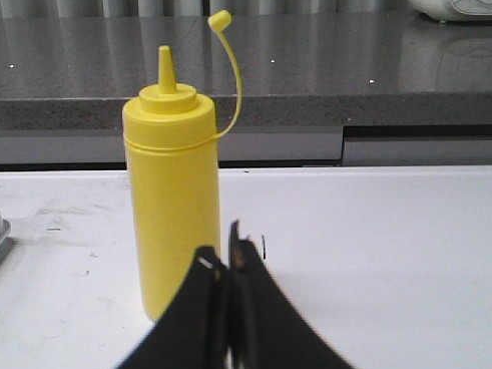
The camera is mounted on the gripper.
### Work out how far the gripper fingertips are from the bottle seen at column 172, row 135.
19.2 centimeters

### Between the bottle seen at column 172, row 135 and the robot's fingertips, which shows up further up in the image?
the bottle seen at column 172, row 135

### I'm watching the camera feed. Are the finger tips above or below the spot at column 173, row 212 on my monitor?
below

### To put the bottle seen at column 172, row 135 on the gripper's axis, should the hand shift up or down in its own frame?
down

